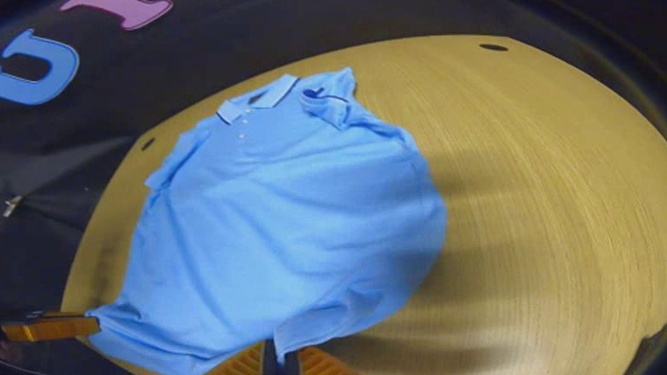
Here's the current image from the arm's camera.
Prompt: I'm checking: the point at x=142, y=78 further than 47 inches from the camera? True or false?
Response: False.

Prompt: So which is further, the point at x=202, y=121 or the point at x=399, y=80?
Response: The point at x=202, y=121.

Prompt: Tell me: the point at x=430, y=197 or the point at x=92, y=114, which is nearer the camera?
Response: The point at x=430, y=197.

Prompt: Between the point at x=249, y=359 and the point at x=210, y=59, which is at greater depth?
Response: The point at x=210, y=59.

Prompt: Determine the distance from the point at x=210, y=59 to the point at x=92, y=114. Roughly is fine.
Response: 15 inches.

